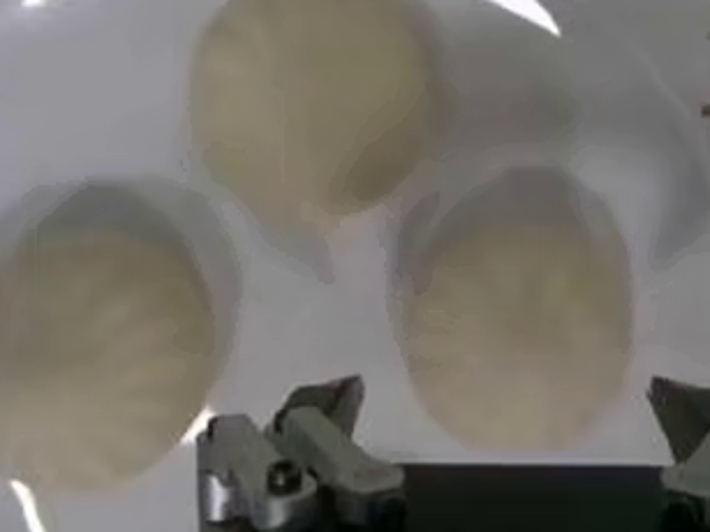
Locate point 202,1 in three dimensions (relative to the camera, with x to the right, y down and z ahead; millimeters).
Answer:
(-50, -88, 256)

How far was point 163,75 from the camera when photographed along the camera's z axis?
26.4 centimetres

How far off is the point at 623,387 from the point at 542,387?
1.26 inches

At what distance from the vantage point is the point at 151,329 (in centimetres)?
23.9

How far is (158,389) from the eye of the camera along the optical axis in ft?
0.787

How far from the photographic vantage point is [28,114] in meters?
0.263

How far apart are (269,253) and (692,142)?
0.511ft

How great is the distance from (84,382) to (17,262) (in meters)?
0.046

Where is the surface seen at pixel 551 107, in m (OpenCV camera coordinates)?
(0.071, -0.057, 0.262)

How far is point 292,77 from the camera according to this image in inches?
8.98

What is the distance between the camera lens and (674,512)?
0.472ft

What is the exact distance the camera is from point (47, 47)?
10.12 inches

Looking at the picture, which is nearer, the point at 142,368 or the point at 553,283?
the point at 142,368

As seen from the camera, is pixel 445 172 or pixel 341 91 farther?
pixel 445 172

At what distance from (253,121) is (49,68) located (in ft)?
0.248

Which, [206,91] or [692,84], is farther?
[692,84]

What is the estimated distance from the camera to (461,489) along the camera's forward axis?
6.20 inches

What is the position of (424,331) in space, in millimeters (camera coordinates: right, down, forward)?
(25, 23, 270)

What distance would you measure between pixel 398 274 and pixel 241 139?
0.244 feet

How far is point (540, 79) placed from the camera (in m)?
0.260

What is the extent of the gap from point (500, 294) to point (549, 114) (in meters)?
0.067
